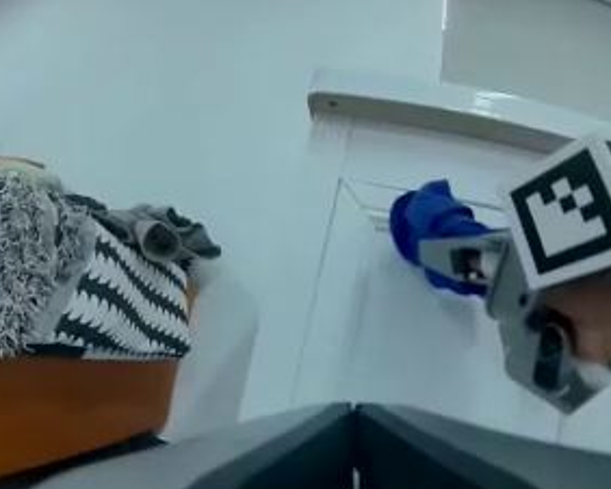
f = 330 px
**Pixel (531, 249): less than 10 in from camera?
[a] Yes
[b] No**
a

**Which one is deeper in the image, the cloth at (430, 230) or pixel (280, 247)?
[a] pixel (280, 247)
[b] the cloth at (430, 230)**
a

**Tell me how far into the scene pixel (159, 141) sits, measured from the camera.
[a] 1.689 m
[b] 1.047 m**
b

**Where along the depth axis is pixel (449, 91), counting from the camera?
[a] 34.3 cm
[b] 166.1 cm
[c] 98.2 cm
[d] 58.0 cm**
a

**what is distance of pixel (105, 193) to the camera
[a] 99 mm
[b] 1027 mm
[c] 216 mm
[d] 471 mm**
b

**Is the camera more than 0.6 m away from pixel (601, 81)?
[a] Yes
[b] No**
a

